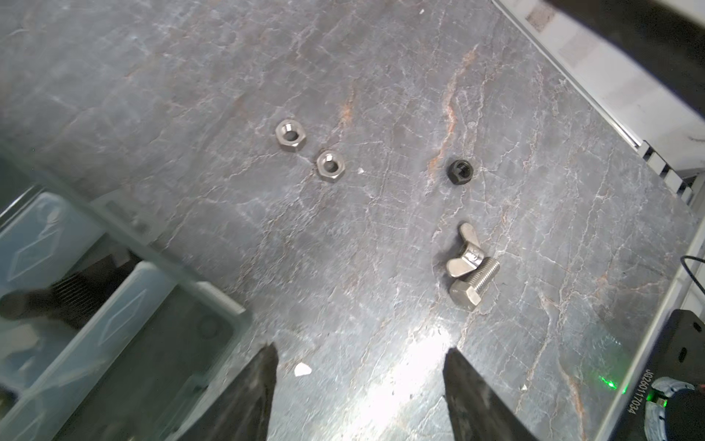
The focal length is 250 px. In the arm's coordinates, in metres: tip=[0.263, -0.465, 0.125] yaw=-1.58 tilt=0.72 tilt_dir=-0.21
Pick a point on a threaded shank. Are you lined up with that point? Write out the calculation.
Threaded shank: pixel (481, 276)
Going straight down, the gripper lands at: (333, 318)
Offset right in the picture ~ 0.126 m
Offset up in the picture ~ 0.031 m
Picture right, in the arm's axes = (cos(yaw), sin(yaw)) = (cos(-1.58), sin(-1.58)) = (-0.009, -1.000)
Picture up, in the arm's axes = (-sin(yaw), cos(yaw)) = (1.000, -0.009)
Move = offset right * picture right + offset up * picture up = 0.126 * (-0.009, -1.000) + 0.031 * (1.000, -0.009) = (0.030, -0.126) m
Target = tip + move = (0.263, -0.465) + (0.030, -0.126) = (0.293, -0.591) m
Length of the move = sqrt(0.030**2 + (-0.126)**2) = 0.130 m
Lined up (within 0.02 m)? 0.130 >= 0.02, so no
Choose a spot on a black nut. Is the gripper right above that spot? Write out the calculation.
Black nut: pixel (461, 170)
Going straight down, the gripper lands at: (333, 318)
Offset right in the picture ~ 0.124 m
Offset up in the picture ~ 0.128 m
Picture right, in the arm's axes = (cos(yaw), sin(yaw)) = (cos(-1.58), sin(-1.58)) = (-0.009, -1.000)
Picture up, in the arm's axes = (-sin(yaw), cos(yaw)) = (1.000, -0.009)
Move = offset right * picture right + offset up * picture up = 0.124 * (-0.009, -1.000) + 0.128 * (1.000, -0.009) = (0.127, -0.125) m
Target = tip + move = (0.263, -0.465) + (0.127, -0.125) = (0.390, -0.590) m
Length of the move = sqrt(0.127**2 + (-0.125)**2) = 0.178 m
Lined up (within 0.02 m)? 0.178 >= 0.02, so no
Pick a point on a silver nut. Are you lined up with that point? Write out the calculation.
Silver nut: pixel (290, 132)
Going straight down, the gripper lands at: (333, 318)
Offset right in the picture ~ -0.044 m
Offset up in the picture ~ 0.153 m
Picture right, in the arm's axes = (cos(yaw), sin(yaw)) = (cos(-1.58), sin(-1.58)) = (-0.009, -1.000)
Picture up, in the arm's axes = (-sin(yaw), cos(yaw)) = (1.000, -0.009)
Move = offset right * picture right + offset up * picture up = -0.044 * (-0.009, -1.000) + 0.153 * (1.000, -0.009) = (0.153, 0.043) m
Target = tip + move = (0.263, -0.465) + (0.153, 0.043) = (0.416, -0.422) m
Length of the move = sqrt(0.153**2 + 0.043**2) = 0.159 m
Lined up (within 0.02 m)? 0.159 >= 0.02, so no
